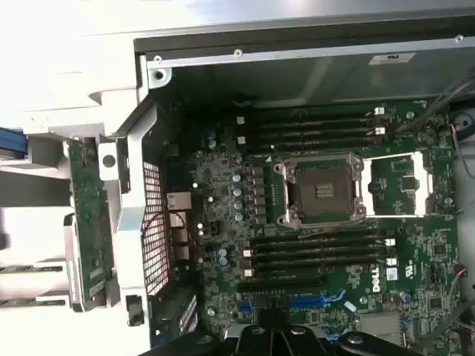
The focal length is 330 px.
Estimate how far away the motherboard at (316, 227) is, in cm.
35.6
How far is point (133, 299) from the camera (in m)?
0.21
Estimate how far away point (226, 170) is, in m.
0.36
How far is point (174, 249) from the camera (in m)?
0.34
